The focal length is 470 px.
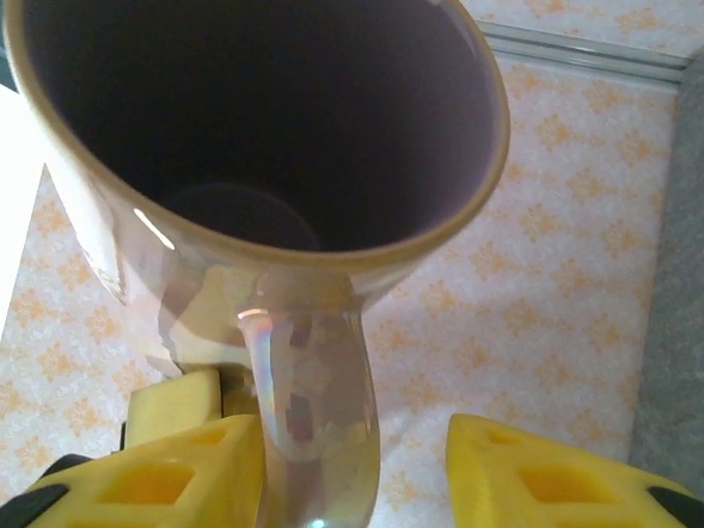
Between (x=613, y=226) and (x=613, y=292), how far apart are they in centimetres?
9.9

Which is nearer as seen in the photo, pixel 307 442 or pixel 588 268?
pixel 307 442

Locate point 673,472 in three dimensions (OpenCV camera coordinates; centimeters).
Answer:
(36.8, 23.9, 52.9)

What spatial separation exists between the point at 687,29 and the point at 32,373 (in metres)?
1.057

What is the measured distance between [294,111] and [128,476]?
90 millimetres

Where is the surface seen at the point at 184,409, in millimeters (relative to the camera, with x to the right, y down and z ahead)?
(-42, 37, 118)

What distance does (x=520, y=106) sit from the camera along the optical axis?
711 millimetres

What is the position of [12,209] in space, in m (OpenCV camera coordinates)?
(-0.911, -0.146, 1.249)

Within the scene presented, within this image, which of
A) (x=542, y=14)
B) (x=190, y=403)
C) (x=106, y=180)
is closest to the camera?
(x=106, y=180)

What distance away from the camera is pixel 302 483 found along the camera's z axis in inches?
2.82

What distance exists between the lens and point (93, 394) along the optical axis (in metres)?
0.706

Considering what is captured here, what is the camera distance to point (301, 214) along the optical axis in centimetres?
14.4

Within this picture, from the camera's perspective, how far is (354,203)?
0.134 m

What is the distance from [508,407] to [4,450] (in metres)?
0.762

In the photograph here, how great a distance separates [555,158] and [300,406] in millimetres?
730

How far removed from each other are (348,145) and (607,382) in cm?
70.5

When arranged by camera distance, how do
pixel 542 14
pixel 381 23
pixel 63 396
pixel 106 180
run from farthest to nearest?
pixel 63 396
pixel 542 14
pixel 381 23
pixel 106 180

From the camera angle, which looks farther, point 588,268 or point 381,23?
point 588,268

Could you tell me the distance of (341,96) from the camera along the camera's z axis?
0.115 meters

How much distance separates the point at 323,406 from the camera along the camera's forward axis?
7.4 cm

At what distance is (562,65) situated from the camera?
0.703 meters

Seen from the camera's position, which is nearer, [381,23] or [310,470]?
[310,470]

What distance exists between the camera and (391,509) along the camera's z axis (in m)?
0.683
